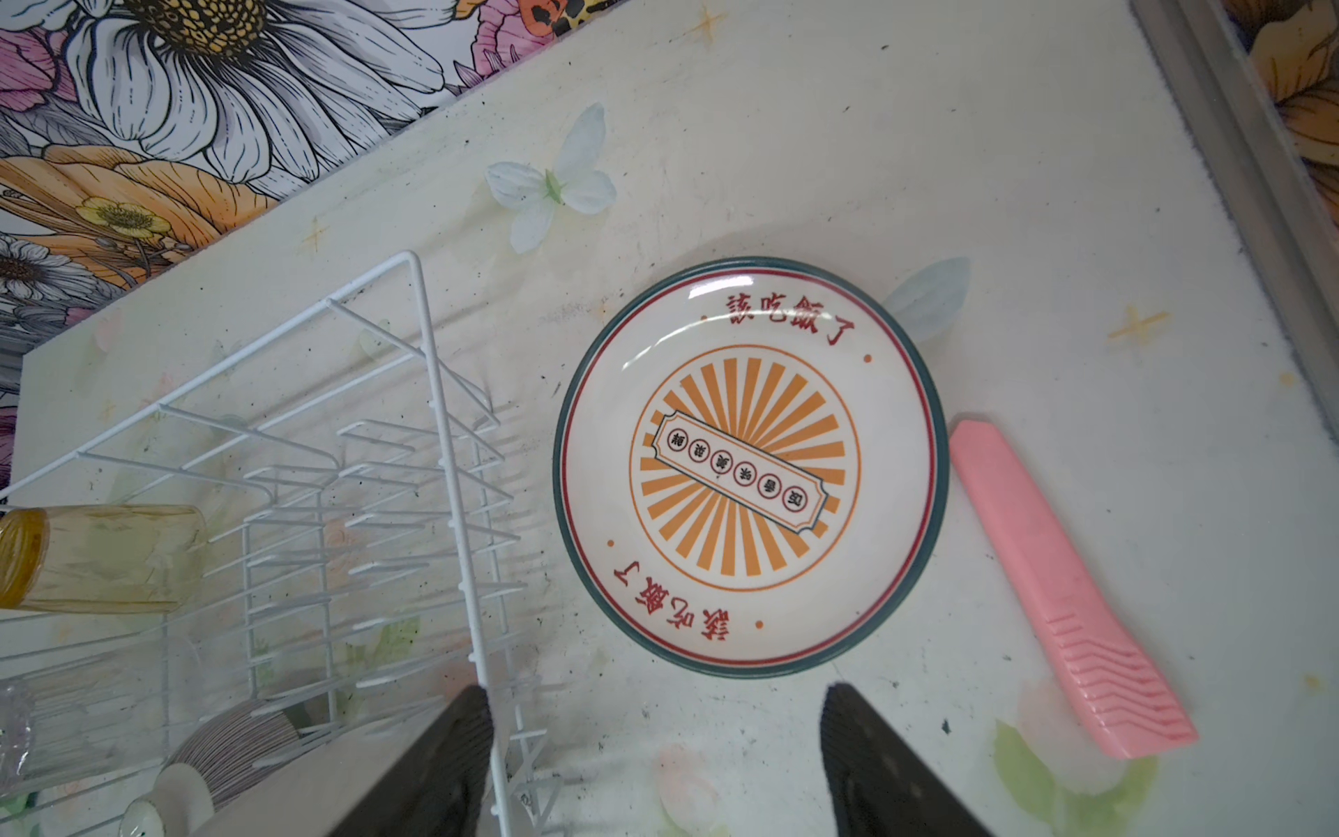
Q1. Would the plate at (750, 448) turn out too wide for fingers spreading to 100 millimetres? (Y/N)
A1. Y

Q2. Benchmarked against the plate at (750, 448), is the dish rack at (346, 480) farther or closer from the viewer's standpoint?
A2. farther

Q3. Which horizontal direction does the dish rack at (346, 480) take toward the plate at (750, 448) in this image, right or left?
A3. right

